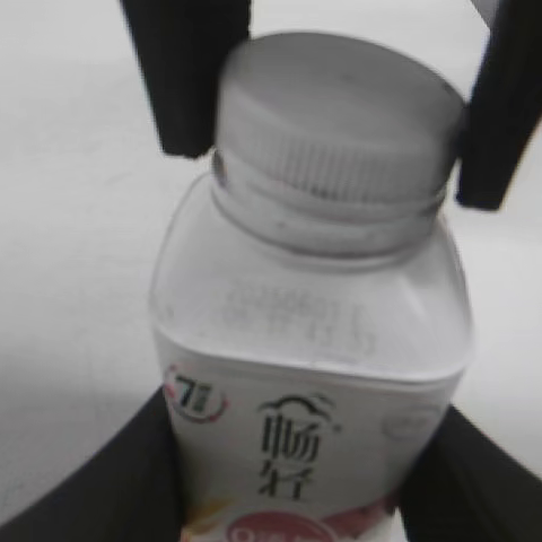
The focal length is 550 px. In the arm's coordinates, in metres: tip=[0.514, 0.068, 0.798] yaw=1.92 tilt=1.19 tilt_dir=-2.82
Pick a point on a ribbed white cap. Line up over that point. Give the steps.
Ribbed white cap: pixel (340, 124)
Going straight down, the gripper lands at: (294, 416)
Gap right in the picture ≈ 0.000 m
Gap up in the picture ≈ 0.003 m
Picture right, in the arm's axes = (cos(yaw), sin(yaw)) = (cos(1.92), sin(1.92)) = (-0.342, 0.940)
Picture up, in the arm's axes = (-sin(yaw), cos(yaw)) = (-0.940, -0.342)
Move = gap right * picture right + gap up * picture up = 0.000 * (-0.342, 0.940) + 0.003 * (-0.940, -0.342) = (-0.003, -0.001) m
New position = tip + move = (0.514, 0.068) + (-0.003, -0.001) = (0.511, 0.067) m
Distance to move = sqrt((-0.003)^2 + (-0.001)^2) = 0.003 m
Already lined up (within 0.02 m)? 0.003 < 0.02, so yes
